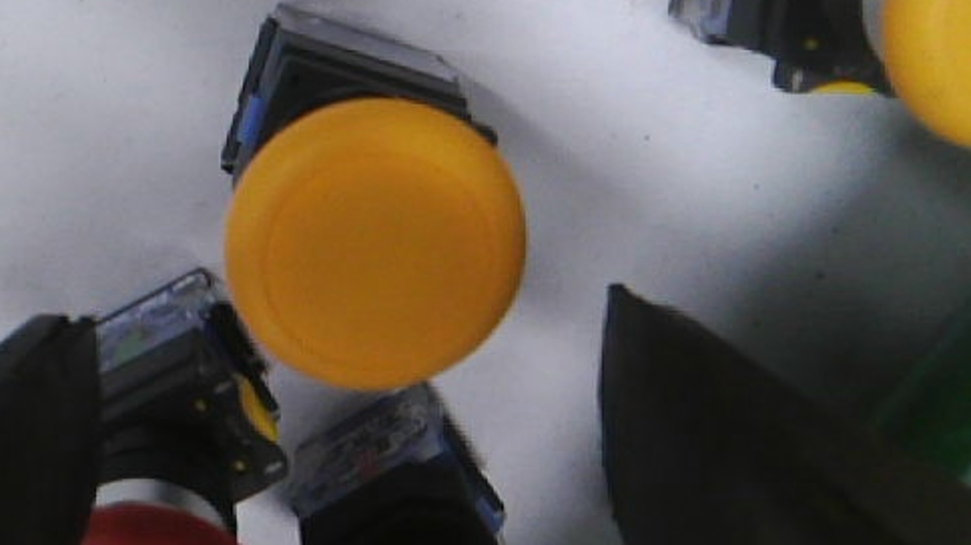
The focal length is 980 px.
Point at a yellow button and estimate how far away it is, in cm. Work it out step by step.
Pixel: (376, 225)
Endpoints: (227, 229), (522, 259)
Size in pixels = √((522 − 227)² + (259 − 229)²) = 297 px
Real size ≈ 3.7 cm
Depth = focal length × real size / size in pixels = 980 × 3.7 / 297 = 12.2 cm
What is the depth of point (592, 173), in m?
0.20
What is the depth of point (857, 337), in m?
0.22
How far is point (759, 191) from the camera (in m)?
0.21
